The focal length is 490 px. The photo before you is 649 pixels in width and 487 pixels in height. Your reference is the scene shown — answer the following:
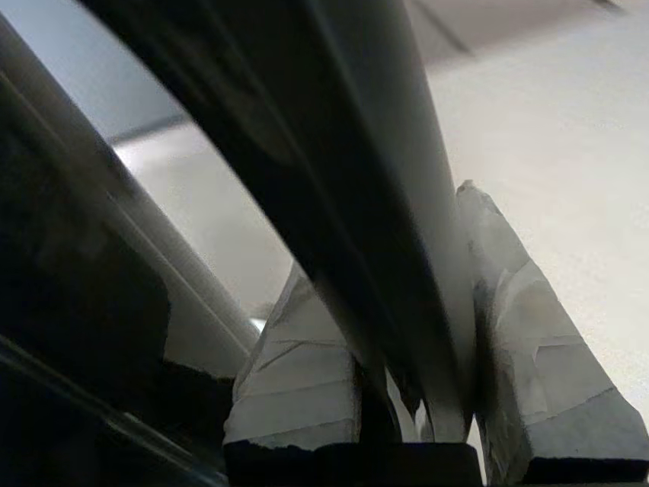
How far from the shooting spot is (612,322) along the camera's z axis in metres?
0.42

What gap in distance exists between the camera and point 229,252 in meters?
0.51

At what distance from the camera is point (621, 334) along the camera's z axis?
1.352 feet

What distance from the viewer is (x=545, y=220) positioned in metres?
0.48

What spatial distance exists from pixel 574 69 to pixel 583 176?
185mm

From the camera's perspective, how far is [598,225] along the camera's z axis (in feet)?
1.56

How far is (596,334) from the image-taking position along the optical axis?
1.360 feet

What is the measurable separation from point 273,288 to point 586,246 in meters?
0.31

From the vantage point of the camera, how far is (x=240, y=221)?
533 mm

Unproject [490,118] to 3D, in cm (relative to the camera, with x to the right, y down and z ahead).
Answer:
(20.2, -15.1, 57.5)

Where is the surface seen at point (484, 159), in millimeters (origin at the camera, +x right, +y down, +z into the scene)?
(182, -95, 541)

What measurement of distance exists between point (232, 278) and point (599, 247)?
0.36 metres

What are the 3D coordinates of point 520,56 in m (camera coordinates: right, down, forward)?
(0.265, -0.253, 0.634)

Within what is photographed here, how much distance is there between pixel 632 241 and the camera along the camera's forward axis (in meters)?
0.46

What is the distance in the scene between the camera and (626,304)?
427 mm
